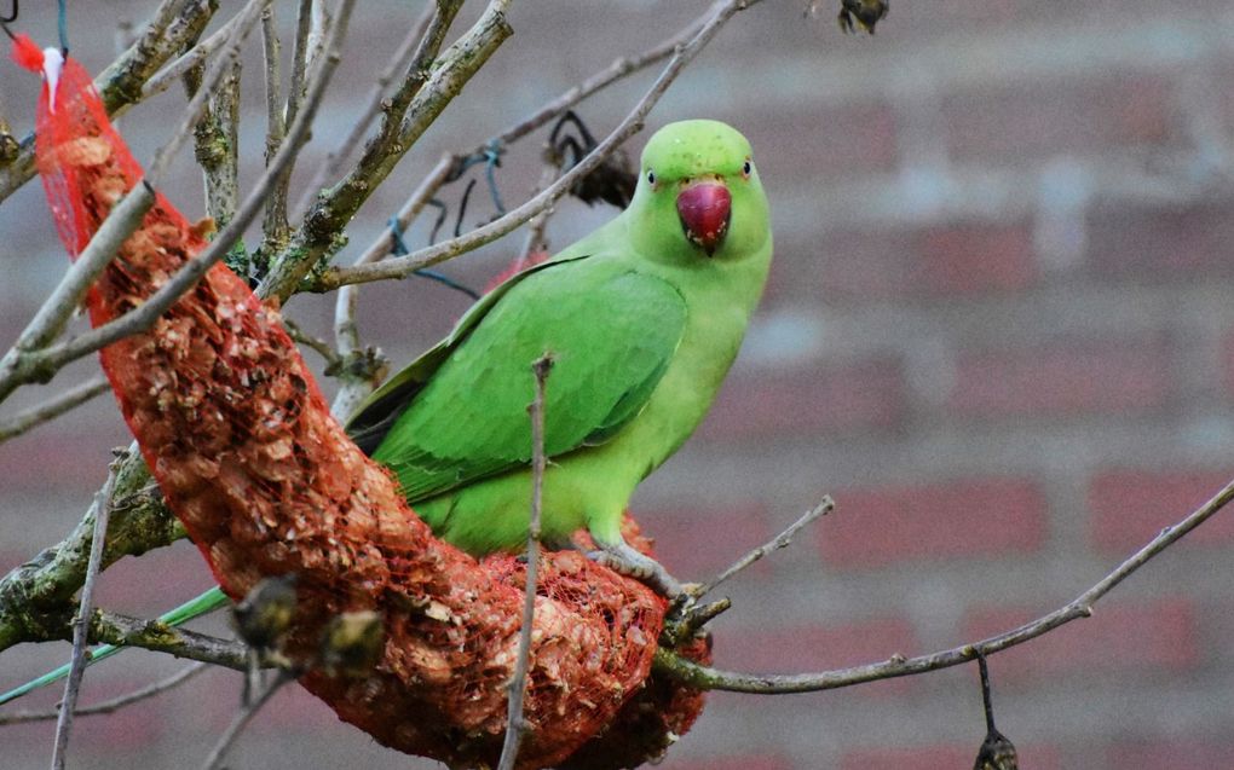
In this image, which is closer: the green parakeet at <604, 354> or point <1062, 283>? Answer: The green parakeet at <604, 354>.
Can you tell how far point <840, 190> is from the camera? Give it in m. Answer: 1.19 m.
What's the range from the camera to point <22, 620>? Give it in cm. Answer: 65 cm.
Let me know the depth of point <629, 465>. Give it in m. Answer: 0.86 m.
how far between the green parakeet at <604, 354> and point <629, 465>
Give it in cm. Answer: 4 cm.
